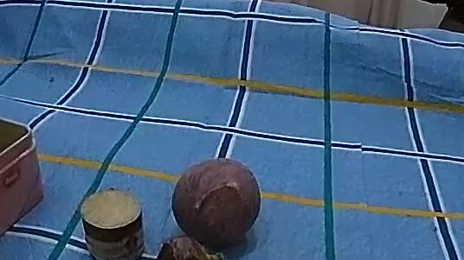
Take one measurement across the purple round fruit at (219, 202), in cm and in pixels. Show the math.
Physical size ≈ 4.9 cm
Edges: (172, 202), (261, 202)
Apparent size = 261 - 172 = 89 px
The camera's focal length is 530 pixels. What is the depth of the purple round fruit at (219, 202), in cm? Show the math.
Distance from the camera = focal length * physical size / apparent size = 530 * 4.9 / 89 = 29.2 cm
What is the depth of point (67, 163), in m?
0.367
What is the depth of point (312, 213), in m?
0.334
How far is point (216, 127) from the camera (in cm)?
42.9
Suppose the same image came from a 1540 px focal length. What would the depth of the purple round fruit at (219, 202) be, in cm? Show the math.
Distance from the camera = focal length * physical size / apparent size = 1540 * 4.9 / 89 = 84.8 cm
